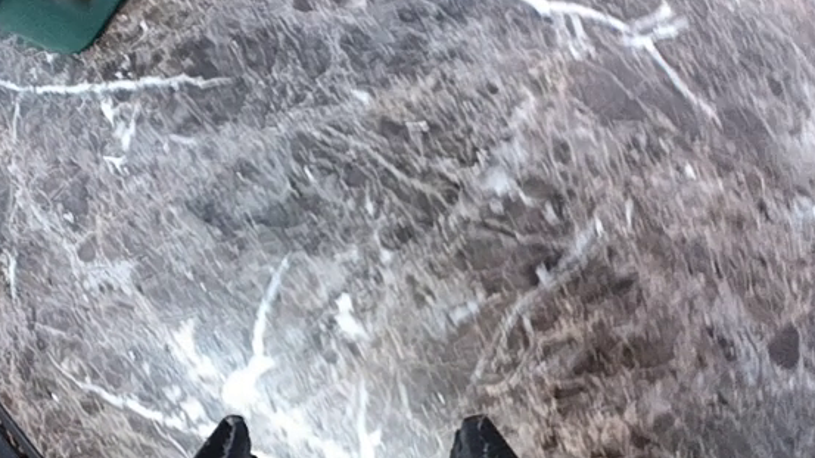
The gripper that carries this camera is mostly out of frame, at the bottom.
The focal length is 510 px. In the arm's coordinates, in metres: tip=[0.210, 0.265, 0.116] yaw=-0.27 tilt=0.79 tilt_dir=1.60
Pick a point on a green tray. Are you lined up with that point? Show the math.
Green tray: pixel (58, 24)
Spot straight below the gripper: (442, 387)
Offset right in the image ≈ -0.207 m
Offset up in the image ≈ 0.195 m
Image right, in the arm's axes = (cos(yaw), sin(yaw)) = (cos(-0.27), sin(-0.27)) = (0.964, -0.267)
Image up, in the arm's axes = (-sin(yaw), cos(yaw)) = (0.267, 0.964)
Move = offset right · image right + offset up · image up = -0.207 · (0.964, -0.267) + 0.195 · (0.267, 0.964) = (-0.147, 0.243) m
Target = tip + move = (0.210, 0.265) + (-0.147, 0.243) = (0.063, 0.508) m
Length of the move = √((-0.147)² + 0.243²) = 0.284 m
Lined up (within 0.02 m)? 0.284 ≥ 0.02, so no
